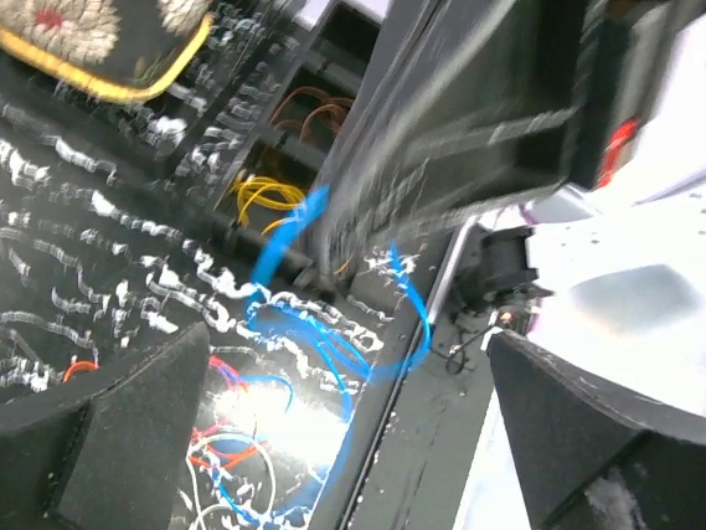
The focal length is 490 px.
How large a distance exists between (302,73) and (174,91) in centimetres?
16.0

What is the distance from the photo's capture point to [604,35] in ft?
0.384

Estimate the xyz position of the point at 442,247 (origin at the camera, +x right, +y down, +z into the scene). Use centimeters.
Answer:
(12.2, -2.3, 66.3)

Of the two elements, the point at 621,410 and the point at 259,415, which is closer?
the point at 621,410

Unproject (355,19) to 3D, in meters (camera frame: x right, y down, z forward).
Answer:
(0.003, -0.327, 0.648)

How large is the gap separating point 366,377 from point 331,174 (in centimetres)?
47.1

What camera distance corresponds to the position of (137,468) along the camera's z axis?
0.321 ft

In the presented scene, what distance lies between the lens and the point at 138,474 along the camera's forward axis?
0.099m

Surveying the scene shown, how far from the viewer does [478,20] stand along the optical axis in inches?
4.34

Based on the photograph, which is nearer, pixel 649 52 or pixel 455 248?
pixel 649 52

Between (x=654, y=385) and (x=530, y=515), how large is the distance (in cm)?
73.0

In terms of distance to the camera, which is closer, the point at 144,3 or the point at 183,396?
the point at 183,396

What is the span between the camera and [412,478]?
0.549 metres

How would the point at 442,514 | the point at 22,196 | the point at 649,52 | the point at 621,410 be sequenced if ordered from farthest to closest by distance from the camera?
the point at 442,514 → the point at 22,196 → the point at 649,52 → the point at 621,410

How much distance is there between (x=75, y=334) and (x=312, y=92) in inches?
15.31

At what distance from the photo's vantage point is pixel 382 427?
1.837 ft

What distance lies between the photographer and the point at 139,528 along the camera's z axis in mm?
99

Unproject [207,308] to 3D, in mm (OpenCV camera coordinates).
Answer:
(-160, 48, 535)

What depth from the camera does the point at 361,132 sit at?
0.126 m

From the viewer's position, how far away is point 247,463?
0.500 metres

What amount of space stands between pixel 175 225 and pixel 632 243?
474 millimetres

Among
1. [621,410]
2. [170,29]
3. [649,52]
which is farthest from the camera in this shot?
[170,29]

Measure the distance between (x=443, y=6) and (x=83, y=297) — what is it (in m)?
0.493
